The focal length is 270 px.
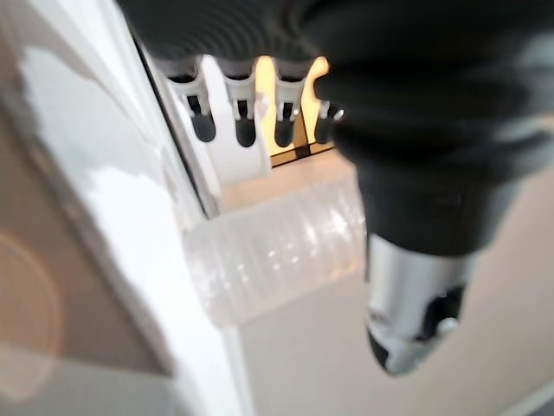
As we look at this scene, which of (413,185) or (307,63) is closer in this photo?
(413,185)

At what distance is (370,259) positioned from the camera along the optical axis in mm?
79

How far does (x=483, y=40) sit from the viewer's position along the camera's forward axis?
4.2cm

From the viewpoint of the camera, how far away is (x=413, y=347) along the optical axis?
0.083m

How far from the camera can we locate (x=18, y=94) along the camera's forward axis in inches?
2.68

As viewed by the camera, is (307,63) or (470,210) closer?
(470,210)

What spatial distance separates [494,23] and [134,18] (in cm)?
7.5

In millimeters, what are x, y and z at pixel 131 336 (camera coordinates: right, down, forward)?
(-47, 35, 85)

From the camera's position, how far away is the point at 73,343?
0.063m

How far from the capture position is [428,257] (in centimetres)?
6.6

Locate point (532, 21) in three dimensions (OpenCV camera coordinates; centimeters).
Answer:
(3.7, -3.0, 3.9)

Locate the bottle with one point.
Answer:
(278, 255)

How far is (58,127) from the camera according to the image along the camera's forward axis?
83 millimetres

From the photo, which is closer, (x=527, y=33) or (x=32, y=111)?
(x=527, y=33)

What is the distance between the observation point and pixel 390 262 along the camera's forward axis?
0.236 ft

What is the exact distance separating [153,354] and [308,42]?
0.102 metres

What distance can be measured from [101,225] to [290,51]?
3.04 inches

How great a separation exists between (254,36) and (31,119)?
6.1cm
